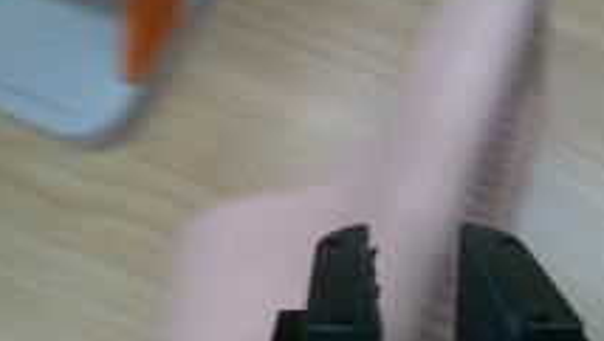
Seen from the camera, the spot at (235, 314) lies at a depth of 0.223 m.
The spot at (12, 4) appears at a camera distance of 0.297 m.
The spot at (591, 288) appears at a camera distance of 0.221 m.
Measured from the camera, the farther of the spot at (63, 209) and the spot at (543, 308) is the spot at (63, 209).
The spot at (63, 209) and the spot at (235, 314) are 0.089 m apart.
